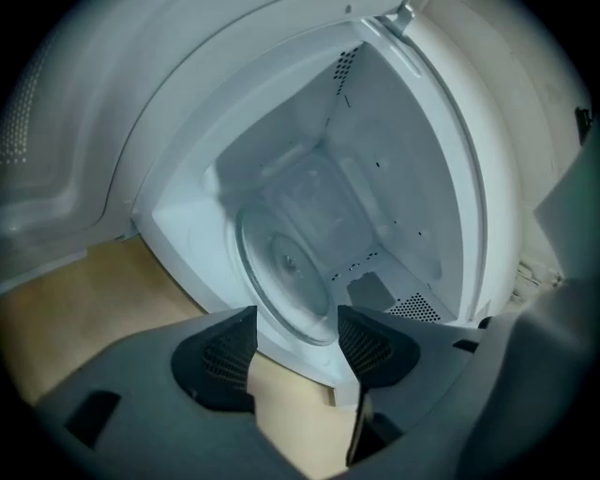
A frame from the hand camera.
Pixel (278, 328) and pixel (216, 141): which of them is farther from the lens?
pixel (278, 328)
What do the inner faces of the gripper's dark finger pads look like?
They have a textured, grid-like surface.
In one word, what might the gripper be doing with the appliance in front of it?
Unloading, loading or opening; the photo alone doesn't show which.
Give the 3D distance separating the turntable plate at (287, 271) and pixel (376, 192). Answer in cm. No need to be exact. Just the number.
20
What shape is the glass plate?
Round and flat
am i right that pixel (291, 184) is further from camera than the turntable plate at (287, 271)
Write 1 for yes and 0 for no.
1
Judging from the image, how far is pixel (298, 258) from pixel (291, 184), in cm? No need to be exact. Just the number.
16
